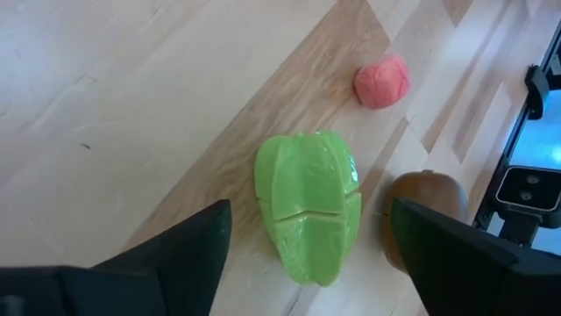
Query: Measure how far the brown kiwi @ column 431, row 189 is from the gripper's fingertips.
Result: 3.9 inches
